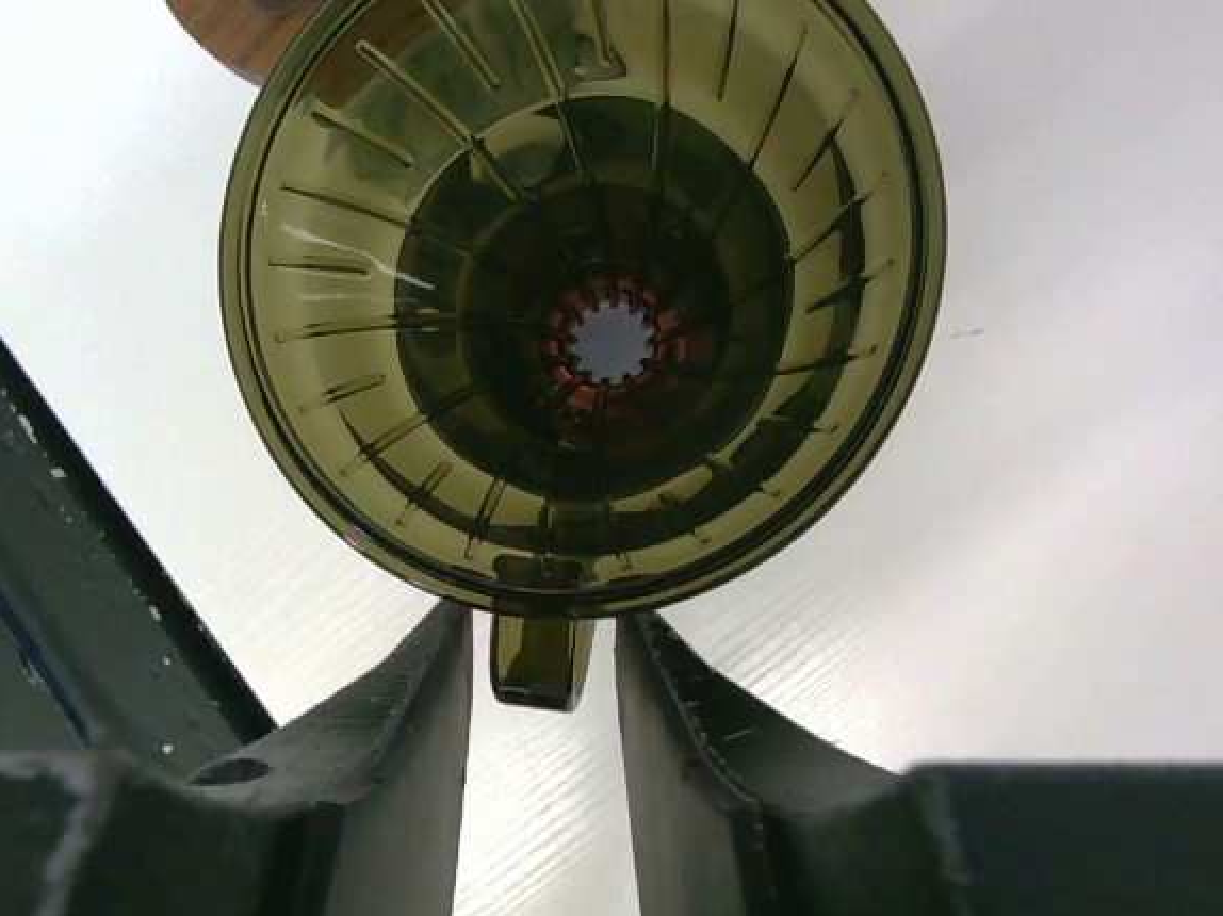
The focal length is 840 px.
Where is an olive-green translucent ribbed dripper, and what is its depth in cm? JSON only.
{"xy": [471, 182], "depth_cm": 16.2}
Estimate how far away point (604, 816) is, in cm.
33.0
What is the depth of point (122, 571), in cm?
35.8
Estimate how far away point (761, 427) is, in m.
0.14
